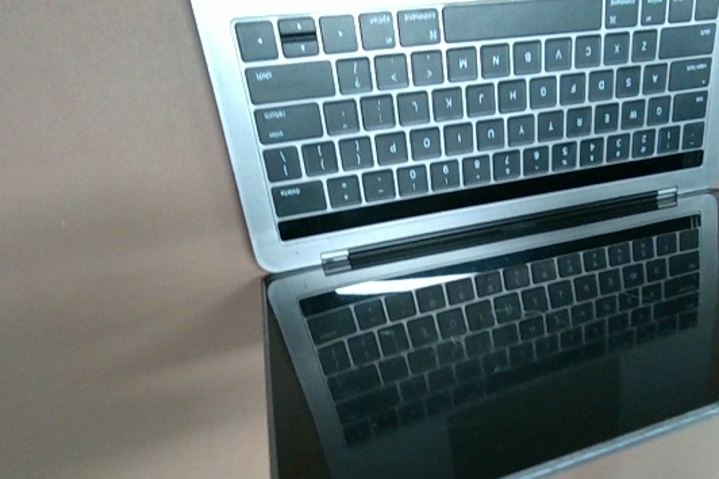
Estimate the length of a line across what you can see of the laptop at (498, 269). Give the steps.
Real size ≈ 21.9 cm
Endpoints: (265, 269), (716, 269)
Apparent size = 716 − 265 = 451 px
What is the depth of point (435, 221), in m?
0.30
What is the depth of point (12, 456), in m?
0.28
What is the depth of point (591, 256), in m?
0.26
